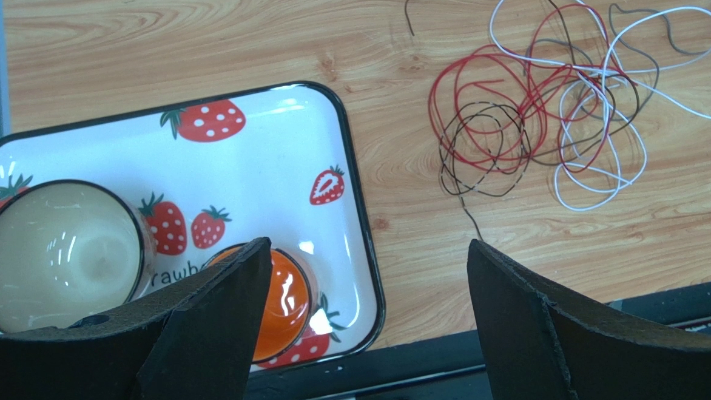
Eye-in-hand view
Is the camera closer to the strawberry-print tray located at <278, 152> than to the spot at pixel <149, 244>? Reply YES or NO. NO
